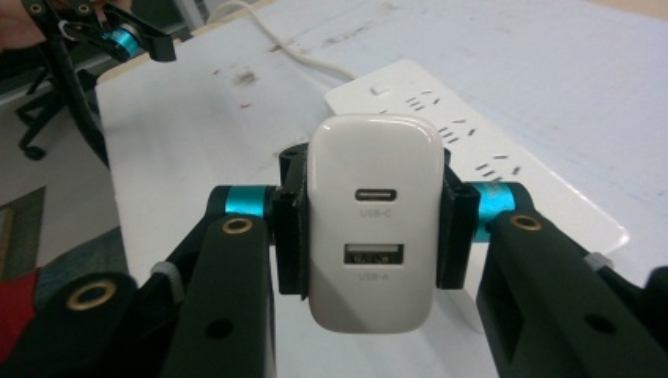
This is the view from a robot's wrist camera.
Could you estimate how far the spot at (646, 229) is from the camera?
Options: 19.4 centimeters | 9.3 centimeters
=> 19.4 centimeters
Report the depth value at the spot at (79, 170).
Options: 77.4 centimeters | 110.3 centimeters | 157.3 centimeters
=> 157.3 centimeters
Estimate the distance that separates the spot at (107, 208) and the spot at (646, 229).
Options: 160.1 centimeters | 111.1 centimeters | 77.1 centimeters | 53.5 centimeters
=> 160.1 centimeters
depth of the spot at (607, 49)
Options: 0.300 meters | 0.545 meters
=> 0.300 meters
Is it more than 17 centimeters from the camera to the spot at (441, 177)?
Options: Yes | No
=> No
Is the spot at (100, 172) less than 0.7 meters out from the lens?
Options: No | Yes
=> No
